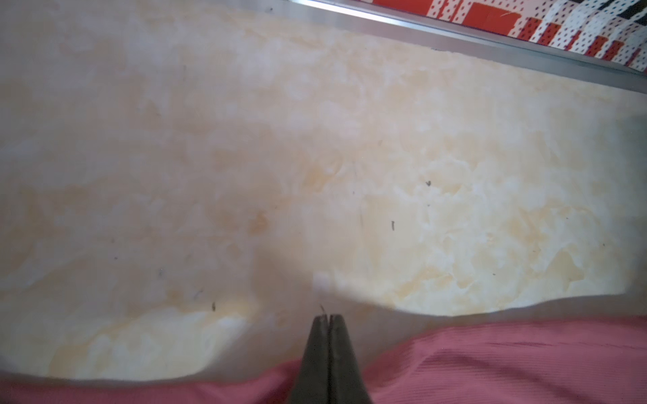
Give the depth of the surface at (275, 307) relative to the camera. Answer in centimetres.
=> 14.0 centimetres
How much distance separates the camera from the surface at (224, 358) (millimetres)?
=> 128 millimetres
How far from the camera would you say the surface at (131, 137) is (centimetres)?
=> 14.4 centimetres
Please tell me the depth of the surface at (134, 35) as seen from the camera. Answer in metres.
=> 0.160 metres
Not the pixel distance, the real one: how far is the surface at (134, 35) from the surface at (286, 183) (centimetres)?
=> 14.6 centimetres
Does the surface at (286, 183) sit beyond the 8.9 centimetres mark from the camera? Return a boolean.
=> true
